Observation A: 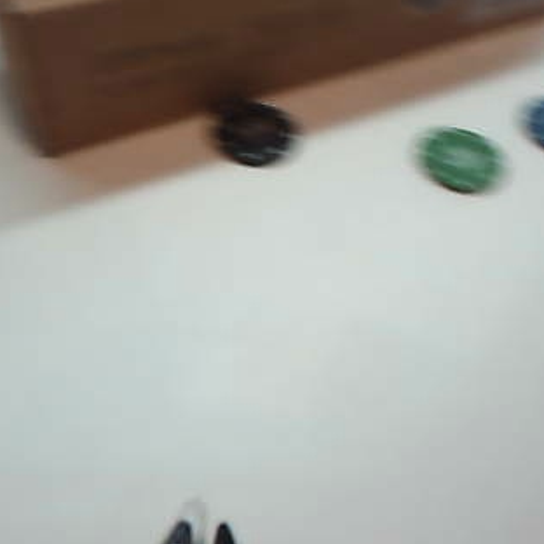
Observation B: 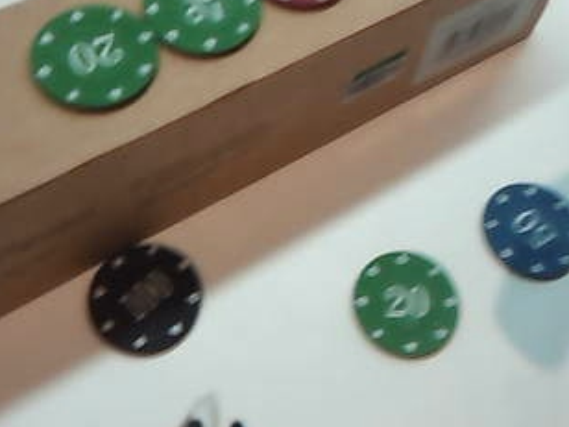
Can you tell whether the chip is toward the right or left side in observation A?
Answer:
right
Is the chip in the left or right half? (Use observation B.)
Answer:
right
